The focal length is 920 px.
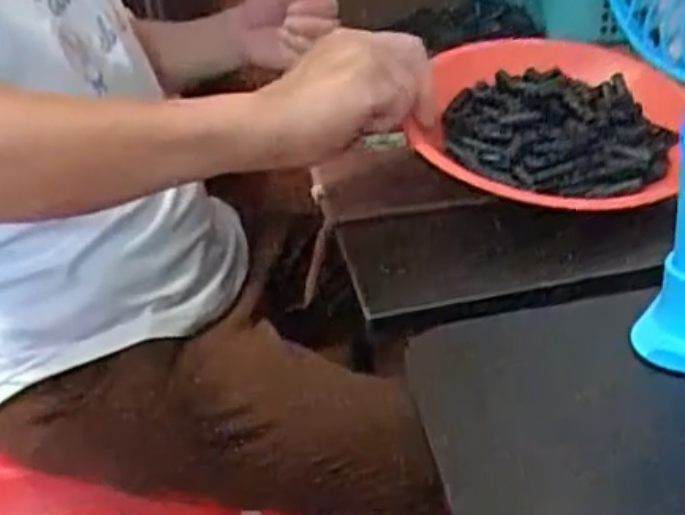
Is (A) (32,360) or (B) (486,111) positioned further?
(A) (32,360)

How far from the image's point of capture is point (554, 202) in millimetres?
519

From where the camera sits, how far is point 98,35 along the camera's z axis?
872mm

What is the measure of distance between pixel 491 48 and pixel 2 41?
0.332m

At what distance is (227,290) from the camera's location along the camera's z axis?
2.903 ft

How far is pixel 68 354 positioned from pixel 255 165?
1.135 feet

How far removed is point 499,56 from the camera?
643mm

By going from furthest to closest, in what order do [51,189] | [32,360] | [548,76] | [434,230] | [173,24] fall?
[173,24] → [32,360] → [548,76] → [434,230] → [51,189]

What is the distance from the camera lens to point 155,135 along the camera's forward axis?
513 mm

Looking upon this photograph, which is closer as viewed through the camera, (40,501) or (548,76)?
(548,76)

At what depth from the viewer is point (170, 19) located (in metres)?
1.009

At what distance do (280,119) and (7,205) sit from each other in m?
0.167

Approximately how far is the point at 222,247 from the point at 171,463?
0.211 meters

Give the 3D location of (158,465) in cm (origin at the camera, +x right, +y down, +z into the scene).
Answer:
(-16.3, 18.5, 82.4)

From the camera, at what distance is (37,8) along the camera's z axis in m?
0.764

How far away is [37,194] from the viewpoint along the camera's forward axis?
0.505 meters

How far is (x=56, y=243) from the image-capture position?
78.1 centimetres

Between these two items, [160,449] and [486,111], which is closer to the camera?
[486,111]

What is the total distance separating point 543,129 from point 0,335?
0.472 meters

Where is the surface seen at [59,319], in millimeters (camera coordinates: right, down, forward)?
(-234, 52, 778)

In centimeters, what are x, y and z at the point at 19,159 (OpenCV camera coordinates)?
(-16.4, -5.0, 48.3)

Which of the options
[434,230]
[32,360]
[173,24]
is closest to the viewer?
[434,230]

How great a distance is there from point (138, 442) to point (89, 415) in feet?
0.158
